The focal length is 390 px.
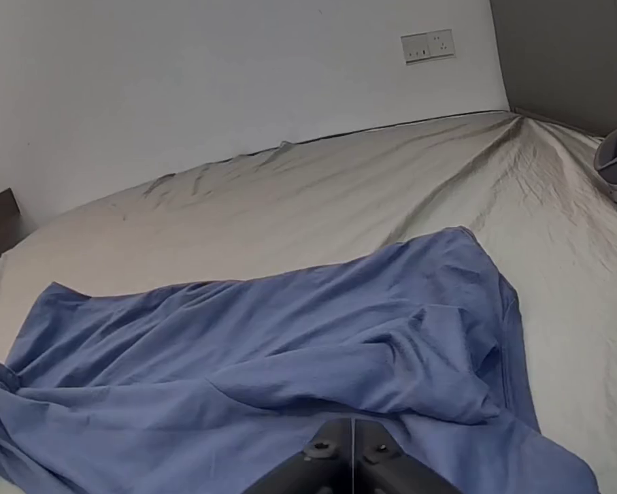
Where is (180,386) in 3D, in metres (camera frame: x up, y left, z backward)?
(-0.108, 0.103, -0.282)

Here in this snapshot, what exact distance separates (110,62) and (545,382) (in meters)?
1.662

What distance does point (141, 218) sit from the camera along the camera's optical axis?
0.971 metres

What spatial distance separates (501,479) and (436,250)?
0.224m

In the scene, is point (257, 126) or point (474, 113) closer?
point (474, 113)

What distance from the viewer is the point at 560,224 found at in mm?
385

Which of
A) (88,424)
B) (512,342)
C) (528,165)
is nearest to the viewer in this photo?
(512,342)

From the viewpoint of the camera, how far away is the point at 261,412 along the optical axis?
0.807 ft

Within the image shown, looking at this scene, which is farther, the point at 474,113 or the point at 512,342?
the point at 474,113

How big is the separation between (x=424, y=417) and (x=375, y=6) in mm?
1303

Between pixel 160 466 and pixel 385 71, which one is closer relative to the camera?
pixel 160 466

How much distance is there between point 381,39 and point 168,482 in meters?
1.325

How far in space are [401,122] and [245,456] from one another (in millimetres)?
1262

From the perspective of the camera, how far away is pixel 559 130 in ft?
2.453

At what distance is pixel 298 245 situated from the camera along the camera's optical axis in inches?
20.94

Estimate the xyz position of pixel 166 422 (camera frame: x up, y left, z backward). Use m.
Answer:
(-0.128, 0.108, -0.257)

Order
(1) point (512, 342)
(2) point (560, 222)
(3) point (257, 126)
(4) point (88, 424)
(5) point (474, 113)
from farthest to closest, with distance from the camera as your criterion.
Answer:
(3) point (257, 126) > (5) point (474, 113) > (2) point (560, 222) > (4) point (88, 424) > (1) point (512, 342)

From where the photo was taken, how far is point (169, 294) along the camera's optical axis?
18.29 inches

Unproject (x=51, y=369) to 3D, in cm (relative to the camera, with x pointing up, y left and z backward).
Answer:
(-14.3, 31.7, -39.2)

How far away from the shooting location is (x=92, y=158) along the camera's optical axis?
148.5 centimetres

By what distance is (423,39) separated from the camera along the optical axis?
1.148 m

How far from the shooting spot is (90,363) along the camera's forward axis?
1.218 ft

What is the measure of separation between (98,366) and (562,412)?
16.75 inches
